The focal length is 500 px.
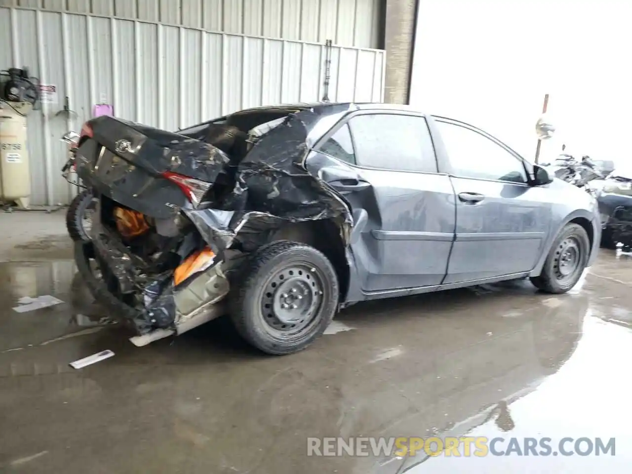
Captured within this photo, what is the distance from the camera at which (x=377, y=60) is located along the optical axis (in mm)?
9102

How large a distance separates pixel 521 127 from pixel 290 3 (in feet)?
17.5

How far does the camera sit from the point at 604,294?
15.8 ft

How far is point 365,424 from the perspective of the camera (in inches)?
95.7

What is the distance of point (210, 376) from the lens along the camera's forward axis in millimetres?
2795

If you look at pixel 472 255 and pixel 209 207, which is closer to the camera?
pixel 209 207

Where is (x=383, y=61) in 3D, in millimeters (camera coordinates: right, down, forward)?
(1221, -3181, 9117)

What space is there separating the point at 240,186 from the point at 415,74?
7.32 metres

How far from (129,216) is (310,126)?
1.21m

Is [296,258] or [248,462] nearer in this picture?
[248,462]

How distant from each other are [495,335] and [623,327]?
3.72 ft

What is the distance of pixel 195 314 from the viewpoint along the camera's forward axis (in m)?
2.82

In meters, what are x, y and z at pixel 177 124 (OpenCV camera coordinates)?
(-2.24, -1.82, 8.12)

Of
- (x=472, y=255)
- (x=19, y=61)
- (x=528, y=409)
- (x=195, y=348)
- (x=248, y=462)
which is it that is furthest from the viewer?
(x=19, y=61)

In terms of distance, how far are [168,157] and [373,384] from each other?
1.66 metres

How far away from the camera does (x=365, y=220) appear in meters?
3.21

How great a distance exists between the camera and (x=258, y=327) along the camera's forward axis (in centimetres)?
293

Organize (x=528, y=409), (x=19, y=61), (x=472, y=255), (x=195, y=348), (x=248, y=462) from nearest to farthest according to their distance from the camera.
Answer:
(x=248, y=462), (x=528, y=409), (x=195, y=348), (x=472, y=255), (x=19, y=61)

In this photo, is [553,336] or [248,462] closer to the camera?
[248,462]

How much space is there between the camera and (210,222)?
262cm

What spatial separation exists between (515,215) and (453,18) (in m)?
6.49

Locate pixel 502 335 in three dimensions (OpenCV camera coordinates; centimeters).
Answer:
(136, 71, 365)

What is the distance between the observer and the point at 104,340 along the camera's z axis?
3164 millimetres
